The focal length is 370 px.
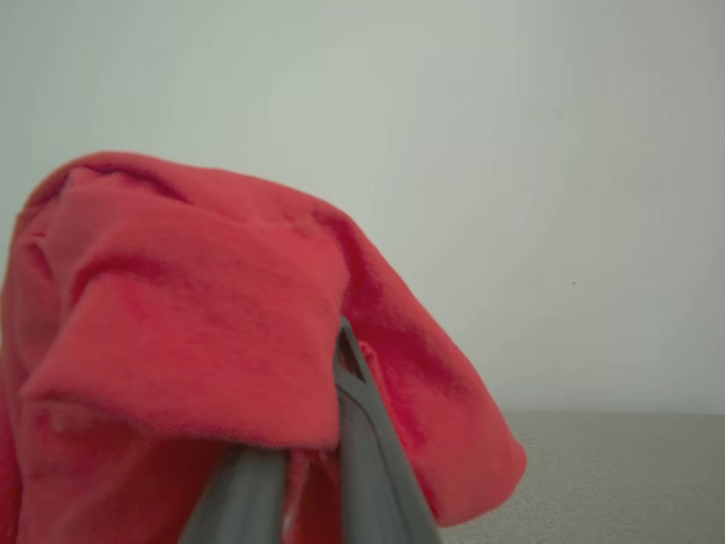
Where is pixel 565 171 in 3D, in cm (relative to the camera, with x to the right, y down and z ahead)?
(35.7, -17.7, 70.5)

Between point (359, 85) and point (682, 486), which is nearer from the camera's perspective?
point (682, 486)

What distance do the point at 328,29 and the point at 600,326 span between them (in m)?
0.742

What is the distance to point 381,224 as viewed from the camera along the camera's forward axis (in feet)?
2.158

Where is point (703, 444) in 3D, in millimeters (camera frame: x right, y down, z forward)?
(468, 236, 515)

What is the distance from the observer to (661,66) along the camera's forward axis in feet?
2.286

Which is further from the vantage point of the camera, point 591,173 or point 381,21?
point 591,173

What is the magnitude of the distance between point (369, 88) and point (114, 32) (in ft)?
1.295

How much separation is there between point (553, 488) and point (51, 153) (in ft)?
2.711

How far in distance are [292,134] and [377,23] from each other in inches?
8.33

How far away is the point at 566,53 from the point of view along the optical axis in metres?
0.665

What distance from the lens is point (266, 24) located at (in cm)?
56.9

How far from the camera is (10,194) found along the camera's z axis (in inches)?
20.66

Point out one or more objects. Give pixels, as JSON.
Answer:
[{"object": "clothing", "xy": [178, 340]}]

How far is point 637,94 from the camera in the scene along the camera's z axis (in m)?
0.702

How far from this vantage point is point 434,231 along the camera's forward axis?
26.70 inches

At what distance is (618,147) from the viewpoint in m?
0.715

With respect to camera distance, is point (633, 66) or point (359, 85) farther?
point (633, 66)
